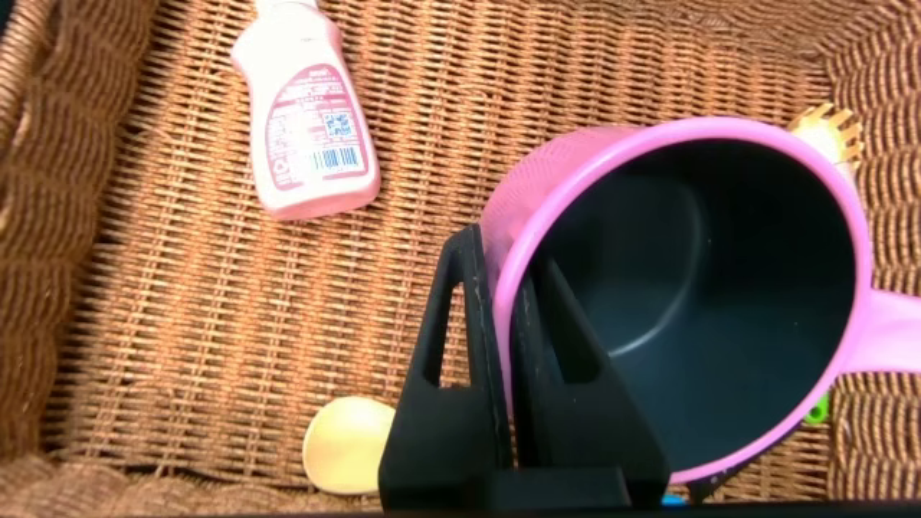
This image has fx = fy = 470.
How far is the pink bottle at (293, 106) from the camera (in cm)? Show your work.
Physical size ≈ 4.6 cm
Edges: (251, 115), (354, 95)
Size in pixels = √((354 - 251)² + (115 - 95)²) = 105 px
Distance = focal length × physical size / size in pixels = 470 × 4.6 / 105 = 20.6 cm
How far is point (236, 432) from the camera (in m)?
0.208
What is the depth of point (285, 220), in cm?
22.7
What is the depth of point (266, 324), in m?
0.218
